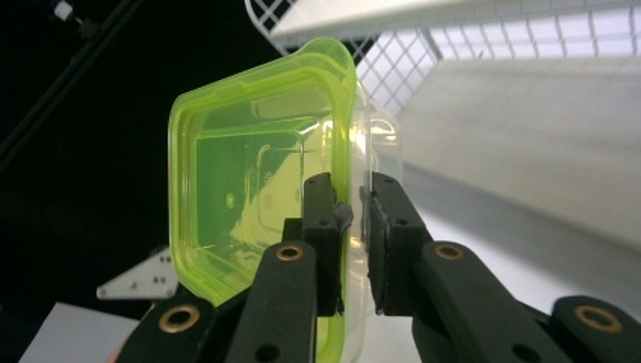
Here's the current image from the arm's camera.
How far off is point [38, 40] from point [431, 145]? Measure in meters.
About 1.095 m apart.
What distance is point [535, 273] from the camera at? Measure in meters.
Estimated at 0.242 m.
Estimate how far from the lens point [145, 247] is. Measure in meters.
1.219 m.
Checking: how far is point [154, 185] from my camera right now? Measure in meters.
1.160 m.
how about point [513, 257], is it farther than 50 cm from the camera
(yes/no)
no
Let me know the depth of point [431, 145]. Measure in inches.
Its depth is about 14.1 in.
